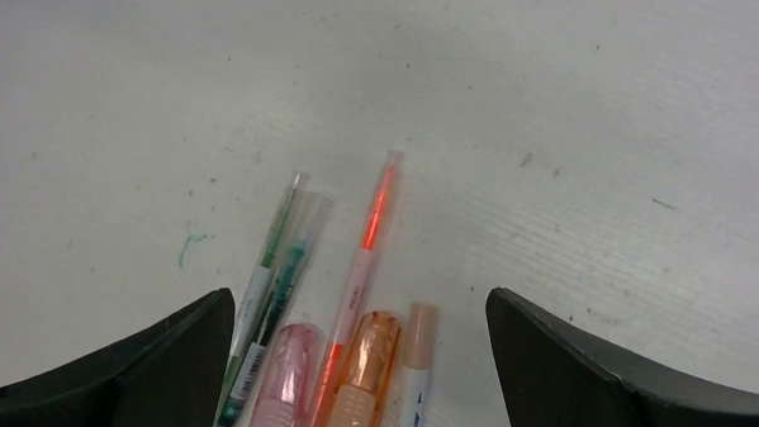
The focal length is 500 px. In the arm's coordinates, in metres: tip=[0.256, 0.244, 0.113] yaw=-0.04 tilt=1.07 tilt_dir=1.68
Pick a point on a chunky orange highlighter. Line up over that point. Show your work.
Chunky orange highlighter: at (349, 422)
Where the gripper would land: (415, 291)
Gap right in the image ≈ -0.031 m
Gap up in the image ≈ -0.060 m
Image right, in the arm's axes = (cos(yaw), sin(yaw)) = (cos(-0.04), sin(-0.04)) = (0.999, -0.040)
Image up, in the arm's axes = (-sin(yaw), cos(yaw)) = (0.040, 0.999)
Move = gap right × image right + gap up × image up = -0.031 × (0.999, -0.040) + (-0.060) × (0.040, 0.999) = (-0.033, -0.059) m
Goal = tip + move = (0.256, 0.244) + (-0.033, -0.059) = (0.223, 0.185) m
Length of the move = √((-0.033)² + (-0.059)²) = 0.068 m
Already lined up (within 0.02 m)? 0.068 ≥ 0.02, so no
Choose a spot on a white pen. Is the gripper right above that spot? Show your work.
White pen: at (420, 336)
Where the gripper would land: (415, 291)
Gap right in the image ≈ 0.002 m
Gap up in the image ≈ -0.021 m
Image right, in the arm's axes = (cos(yaw), sin(yaw)) = (cos(-0.04), sin(-0.04)) = (0.999, -0.040)
Image up, in the arm's axes = (-sin(yaw), cos(yaw)) = (0.040, 0.999)
Move = gap right × image right + gap up × image up = 0.002 × (0.999, -0.040) + (-0.021) × (0.040, 0.999) = (0.001, -0.021) m
Goal = tip + move = (0.256, 0.244) + (0.001, -0.021) = (0.257, 0.223) m
Length of the move = √(0.001² + (-0.021)²) = 0.021 m
Lined up (within 0.02 m)? 0.021 ≥ 0.02, so no
